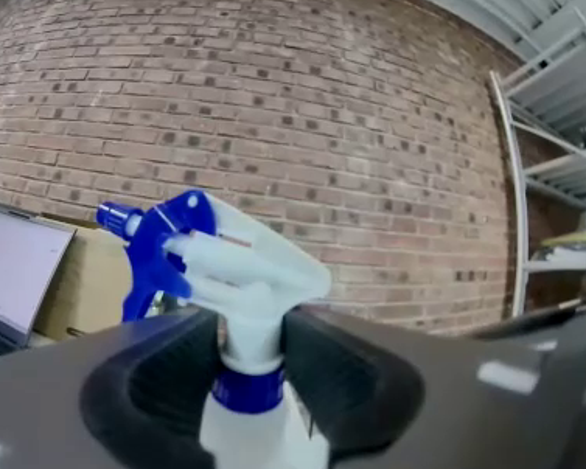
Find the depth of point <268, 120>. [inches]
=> About 26.9 in from the camera.
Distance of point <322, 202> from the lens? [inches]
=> Around 28.5 in.
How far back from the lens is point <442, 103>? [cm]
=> Its depth is about 87.9 cm.
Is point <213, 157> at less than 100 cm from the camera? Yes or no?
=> Yes
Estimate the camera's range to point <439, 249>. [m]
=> About 0.842 m.
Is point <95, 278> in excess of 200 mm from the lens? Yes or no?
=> Yes
